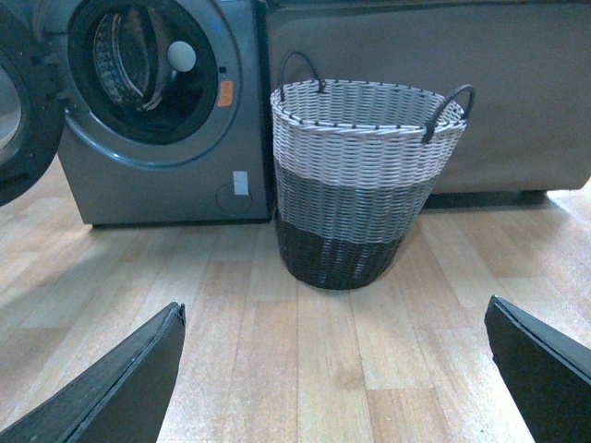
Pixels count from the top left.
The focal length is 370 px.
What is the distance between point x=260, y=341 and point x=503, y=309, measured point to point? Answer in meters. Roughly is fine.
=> Approx. 0.71 meters
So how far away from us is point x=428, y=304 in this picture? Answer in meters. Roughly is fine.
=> Approx. 0.85 meters
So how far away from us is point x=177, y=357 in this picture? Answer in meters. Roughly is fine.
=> Approx. 0.10 meters
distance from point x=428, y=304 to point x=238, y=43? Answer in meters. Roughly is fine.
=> Approx. 0.75 meters
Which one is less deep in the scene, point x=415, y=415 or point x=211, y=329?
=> Point x=415, y=415
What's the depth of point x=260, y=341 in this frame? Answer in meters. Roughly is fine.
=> Approx. 0.76 meters
